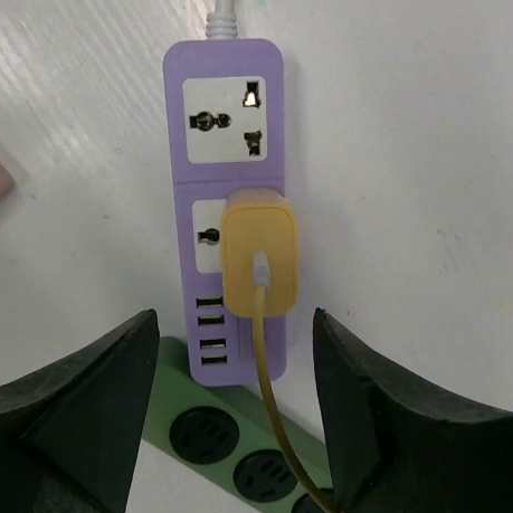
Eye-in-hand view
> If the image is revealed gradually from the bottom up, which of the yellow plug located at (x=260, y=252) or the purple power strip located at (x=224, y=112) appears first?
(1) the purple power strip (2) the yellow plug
2
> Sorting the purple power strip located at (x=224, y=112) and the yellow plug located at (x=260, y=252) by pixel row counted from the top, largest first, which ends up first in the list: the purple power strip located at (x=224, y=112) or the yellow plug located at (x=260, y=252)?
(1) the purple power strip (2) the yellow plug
2
